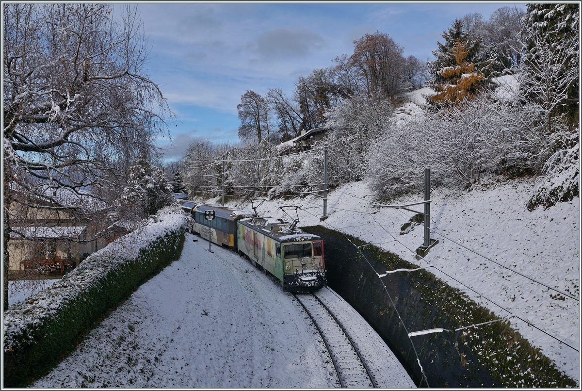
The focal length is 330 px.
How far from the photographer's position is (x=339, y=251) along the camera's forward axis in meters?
18.0

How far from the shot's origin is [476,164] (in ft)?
47.7

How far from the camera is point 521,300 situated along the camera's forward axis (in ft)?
26.6

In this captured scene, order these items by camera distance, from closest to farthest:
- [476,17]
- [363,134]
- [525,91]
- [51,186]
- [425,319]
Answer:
[51,186]
[425,319]
[525,91]
[363,134]
[476,17]

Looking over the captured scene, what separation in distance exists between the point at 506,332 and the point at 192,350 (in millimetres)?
8125

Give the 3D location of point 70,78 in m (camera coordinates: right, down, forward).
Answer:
(-3.45, -1.82, 5.12)

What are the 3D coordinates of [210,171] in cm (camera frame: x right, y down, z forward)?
(-1137, -333, 4641)

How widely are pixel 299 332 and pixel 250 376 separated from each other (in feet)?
9.47

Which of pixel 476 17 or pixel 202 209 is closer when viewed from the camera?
pixel 202 209

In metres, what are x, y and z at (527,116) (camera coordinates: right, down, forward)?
(8.89, -2.96, 12.32)

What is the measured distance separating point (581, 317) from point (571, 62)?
29.8 ft

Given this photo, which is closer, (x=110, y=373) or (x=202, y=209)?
(x=110, y=373)

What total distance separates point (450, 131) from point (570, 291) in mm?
9083

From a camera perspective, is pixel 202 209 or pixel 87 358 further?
pixel 202 209

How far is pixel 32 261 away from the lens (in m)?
5.64

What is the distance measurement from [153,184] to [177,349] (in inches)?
198

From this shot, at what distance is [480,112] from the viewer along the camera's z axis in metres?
14.7

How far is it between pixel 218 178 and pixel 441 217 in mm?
34413

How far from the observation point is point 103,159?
18.6ft

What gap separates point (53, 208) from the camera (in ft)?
18.3

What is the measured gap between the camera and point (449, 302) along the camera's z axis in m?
9.66

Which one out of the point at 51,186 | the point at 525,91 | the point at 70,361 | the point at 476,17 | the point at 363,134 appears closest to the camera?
the point at 51,186
